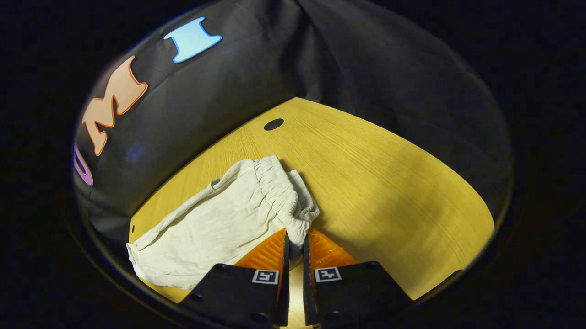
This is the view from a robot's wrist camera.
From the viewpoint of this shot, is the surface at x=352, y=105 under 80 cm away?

Yes

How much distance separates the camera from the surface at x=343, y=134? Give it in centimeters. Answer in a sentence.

From the lens, the surface at x=343, y=134 is about 26.2 cm away.

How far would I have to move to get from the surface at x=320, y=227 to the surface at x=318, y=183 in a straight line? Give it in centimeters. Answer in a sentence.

Taking depth into account, the surface at x=320, y=227 and the surface at x=318, y=183 are 7.1 cm apart.

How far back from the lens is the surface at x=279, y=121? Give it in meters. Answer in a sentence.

The z-distance from the camera to the surface at x=279, y=121 is 0.393 m.

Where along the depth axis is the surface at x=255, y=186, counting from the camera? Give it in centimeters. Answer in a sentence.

Looking through the camera, the surface at x=255, y=186 is about 19.2 cm away.

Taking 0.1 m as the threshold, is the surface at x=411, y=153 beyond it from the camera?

Yes

